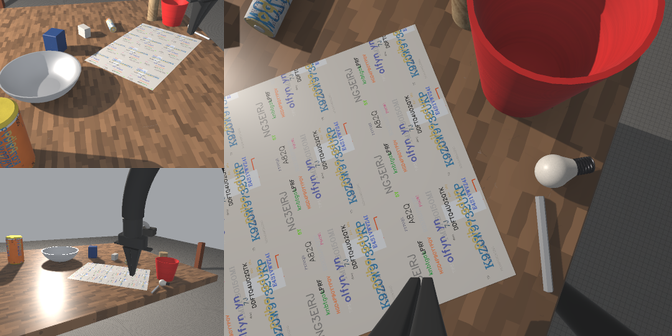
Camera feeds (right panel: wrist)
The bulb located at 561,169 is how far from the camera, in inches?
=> 6.0 inches
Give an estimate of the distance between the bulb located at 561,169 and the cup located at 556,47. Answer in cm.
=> 9.4 centimetres
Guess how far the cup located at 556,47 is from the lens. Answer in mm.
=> 176 millimetres
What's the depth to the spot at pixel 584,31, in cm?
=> 15.2 centimetres
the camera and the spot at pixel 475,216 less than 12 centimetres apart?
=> no
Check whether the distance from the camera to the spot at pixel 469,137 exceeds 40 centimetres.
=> no
